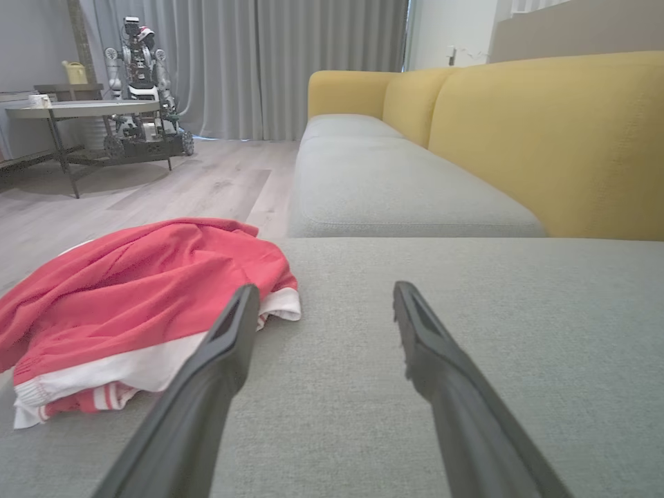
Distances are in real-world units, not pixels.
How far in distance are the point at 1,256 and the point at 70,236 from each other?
0.23 m

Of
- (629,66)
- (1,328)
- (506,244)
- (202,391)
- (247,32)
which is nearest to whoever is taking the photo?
(202,391)

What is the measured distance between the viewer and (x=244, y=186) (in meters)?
1.94

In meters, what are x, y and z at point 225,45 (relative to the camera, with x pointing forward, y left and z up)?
(2.980, 0.984, 1.862)

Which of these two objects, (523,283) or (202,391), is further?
(523,283)

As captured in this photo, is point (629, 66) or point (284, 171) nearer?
point (629, 66)

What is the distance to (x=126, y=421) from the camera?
0.789ft

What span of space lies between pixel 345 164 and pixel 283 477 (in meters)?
0.87

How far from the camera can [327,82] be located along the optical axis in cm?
244.5

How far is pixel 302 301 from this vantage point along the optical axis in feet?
1.19

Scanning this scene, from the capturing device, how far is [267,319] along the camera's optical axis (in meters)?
0.34

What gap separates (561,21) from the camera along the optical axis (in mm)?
1137

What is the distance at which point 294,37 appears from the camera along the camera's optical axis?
2994 millimetres

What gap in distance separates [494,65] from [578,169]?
633 millimetres

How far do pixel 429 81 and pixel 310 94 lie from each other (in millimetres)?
1167

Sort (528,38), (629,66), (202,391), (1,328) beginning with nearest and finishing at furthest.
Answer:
(202,391) < (1,328) < (629,66) < (528,38)

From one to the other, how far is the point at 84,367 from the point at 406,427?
0.737 ft

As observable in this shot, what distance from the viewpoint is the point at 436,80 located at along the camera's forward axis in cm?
154.5

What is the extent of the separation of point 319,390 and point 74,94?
2777 mm

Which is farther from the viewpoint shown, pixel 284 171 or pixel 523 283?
pixel 284 171

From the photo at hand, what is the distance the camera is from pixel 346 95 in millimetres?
2463

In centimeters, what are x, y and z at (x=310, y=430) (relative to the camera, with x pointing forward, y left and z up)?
(24.0, 1.6, -12.8)

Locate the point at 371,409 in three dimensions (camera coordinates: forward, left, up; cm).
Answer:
(25.4, -2.8, -11.8)
